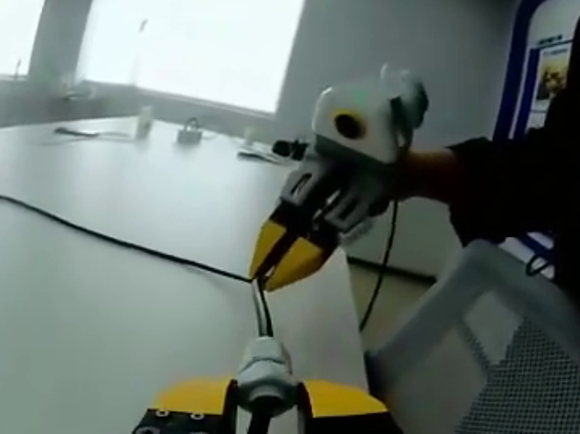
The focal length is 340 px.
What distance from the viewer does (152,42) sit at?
224.6 centimetres

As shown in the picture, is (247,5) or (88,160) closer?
(88,160)

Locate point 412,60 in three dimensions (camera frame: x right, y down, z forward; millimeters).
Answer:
(853, -1071, 2063)

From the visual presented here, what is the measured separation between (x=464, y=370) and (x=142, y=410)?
24.8 cm

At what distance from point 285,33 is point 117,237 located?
2.19 metres

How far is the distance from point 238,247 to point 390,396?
0.999ft

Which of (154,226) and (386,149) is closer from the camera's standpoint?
(386,149)

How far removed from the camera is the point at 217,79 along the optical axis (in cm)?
229.2

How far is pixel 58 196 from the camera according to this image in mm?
493

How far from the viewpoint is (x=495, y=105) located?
2062mm

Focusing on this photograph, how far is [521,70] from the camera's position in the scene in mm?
1791

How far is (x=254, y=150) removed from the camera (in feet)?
4.97

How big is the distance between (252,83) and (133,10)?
4.028 ft

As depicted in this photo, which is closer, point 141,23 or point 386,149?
point 386,149

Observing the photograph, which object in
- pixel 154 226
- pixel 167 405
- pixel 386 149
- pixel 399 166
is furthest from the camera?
pixel 154 226

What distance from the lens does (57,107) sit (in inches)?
87.89

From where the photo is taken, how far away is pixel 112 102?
7.795ft

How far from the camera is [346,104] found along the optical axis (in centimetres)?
24.5

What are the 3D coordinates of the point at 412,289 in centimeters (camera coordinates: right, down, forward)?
(88.0, 50.9, 228.8)

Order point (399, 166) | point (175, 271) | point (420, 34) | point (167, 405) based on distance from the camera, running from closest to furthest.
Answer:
point (167, 405) < point (399, 166) < point (175, 271) < point (420, 34)

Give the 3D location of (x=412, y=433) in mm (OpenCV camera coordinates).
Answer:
(103, 174, 224)

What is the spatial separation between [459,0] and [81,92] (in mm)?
3008

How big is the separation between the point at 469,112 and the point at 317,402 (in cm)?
251.1
